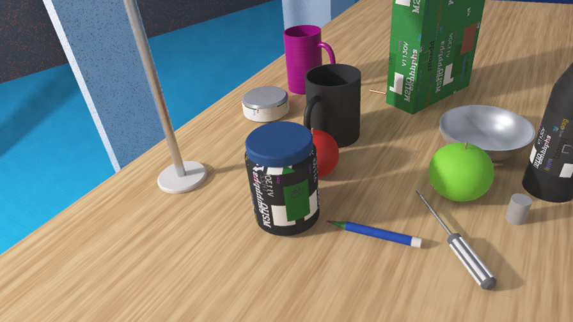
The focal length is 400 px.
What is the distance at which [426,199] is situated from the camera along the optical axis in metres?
0.521

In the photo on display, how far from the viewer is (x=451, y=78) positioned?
0.718 m

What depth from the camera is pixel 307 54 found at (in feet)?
2.449

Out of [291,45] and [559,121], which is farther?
[291,45]

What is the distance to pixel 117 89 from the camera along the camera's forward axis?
5.771 feet

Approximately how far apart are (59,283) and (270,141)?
292 mm

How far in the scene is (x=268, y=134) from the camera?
1.499 feet

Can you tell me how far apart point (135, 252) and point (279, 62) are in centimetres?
58.4

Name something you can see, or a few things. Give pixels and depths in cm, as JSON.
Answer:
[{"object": "mug", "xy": [303, 54], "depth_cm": 74.6}, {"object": "bowl", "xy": [488, 130], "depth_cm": 62.2}, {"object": "jar", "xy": [282, 177], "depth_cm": 43.0}, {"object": "screwdriver", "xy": [466, 254], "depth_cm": 42.4}]

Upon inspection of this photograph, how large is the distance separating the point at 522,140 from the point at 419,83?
0.178 m

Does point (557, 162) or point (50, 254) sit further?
point (50, 254)

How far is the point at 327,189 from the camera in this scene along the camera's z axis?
0.555m

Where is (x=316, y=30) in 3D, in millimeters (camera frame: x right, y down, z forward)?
(57, -250, 774)

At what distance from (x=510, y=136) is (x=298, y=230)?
0.359 metres

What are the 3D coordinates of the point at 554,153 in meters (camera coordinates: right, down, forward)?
(0.310, -0.009, 0.465)

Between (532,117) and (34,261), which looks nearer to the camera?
(34,261)

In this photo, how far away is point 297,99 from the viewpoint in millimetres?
778

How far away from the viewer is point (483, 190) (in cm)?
48.0
